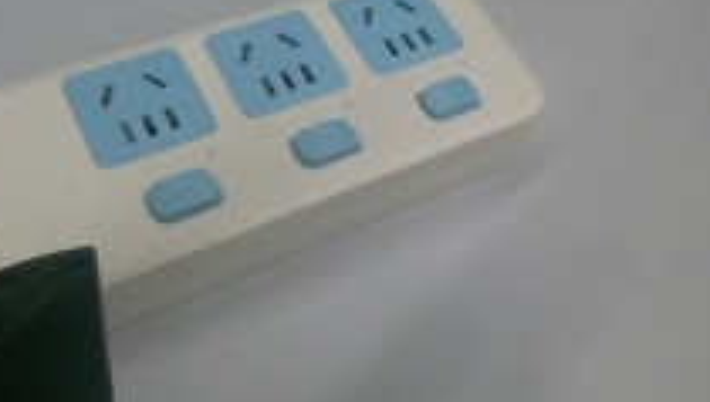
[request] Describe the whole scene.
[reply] A white power strip with light blue socket panels and matching blue buttons lies at an angle on a plain pale grey surface. Nothing is plugged into the sockets in view. A dark object, probably part of the gripper, pokes in at the lower left corner.
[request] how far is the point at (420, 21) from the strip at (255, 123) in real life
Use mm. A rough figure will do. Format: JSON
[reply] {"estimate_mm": 68}
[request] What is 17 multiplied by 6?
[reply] 102
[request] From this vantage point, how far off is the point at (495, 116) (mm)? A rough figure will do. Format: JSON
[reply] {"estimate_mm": 224}
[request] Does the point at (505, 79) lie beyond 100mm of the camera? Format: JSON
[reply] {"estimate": true}
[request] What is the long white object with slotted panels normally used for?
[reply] Powering several electrical devices
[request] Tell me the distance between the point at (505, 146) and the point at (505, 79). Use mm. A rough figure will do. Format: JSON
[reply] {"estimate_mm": 22}
